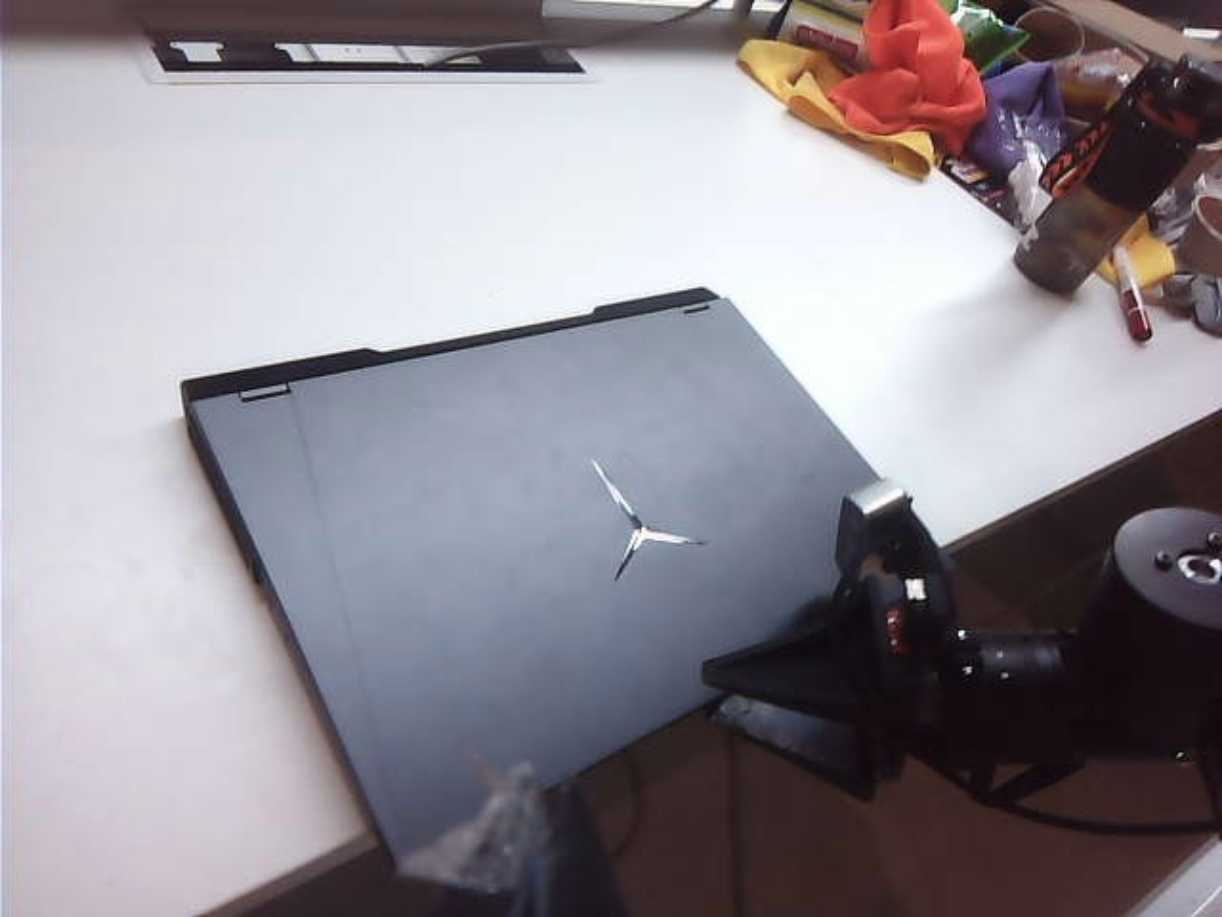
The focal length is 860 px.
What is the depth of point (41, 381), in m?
0.44
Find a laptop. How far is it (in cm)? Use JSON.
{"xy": [506, 533], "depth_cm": 44.2}
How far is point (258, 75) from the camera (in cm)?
66.6
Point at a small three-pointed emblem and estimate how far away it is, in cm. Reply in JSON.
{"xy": [642, 533], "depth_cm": 47.1}
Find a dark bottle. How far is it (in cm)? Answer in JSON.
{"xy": [1121, 163], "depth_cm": 76.0}
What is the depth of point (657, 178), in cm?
75.6
